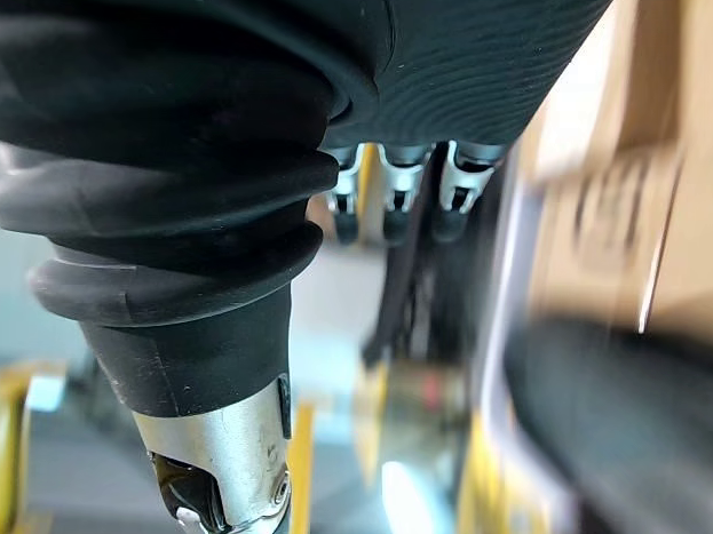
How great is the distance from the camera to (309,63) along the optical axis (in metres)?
0.05

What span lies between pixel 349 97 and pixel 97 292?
5.1cm

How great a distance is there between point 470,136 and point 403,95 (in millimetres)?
30

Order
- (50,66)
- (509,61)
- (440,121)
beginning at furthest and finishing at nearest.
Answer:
(440,121) > (509,61) > (50,66)

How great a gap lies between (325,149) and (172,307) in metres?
0.06

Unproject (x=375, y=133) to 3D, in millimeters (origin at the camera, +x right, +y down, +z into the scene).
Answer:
(5, -32, 85)

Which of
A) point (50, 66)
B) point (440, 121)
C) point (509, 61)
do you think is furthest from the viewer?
point (440, 121)

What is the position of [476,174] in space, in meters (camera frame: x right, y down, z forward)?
(0.045, -0.034, 0.132)

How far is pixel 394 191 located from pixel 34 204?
0.13m

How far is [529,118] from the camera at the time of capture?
0.283 ft

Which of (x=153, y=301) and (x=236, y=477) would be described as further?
(x=236, y=477)

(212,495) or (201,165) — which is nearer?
(201,165)

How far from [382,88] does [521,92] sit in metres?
0.03

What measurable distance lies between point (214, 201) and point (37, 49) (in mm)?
23

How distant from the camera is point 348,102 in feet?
0.21

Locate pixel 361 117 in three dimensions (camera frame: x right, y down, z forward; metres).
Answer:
(0.001, -0.029, 0.069)

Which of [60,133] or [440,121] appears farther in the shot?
[440,121]

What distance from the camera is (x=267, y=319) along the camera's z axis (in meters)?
0.07

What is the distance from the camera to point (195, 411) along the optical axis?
6.8cm

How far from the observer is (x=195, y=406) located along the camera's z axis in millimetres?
67

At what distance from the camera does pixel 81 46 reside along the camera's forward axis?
3.6cm

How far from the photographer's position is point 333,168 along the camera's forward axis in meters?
0.07

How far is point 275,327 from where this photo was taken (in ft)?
0.23
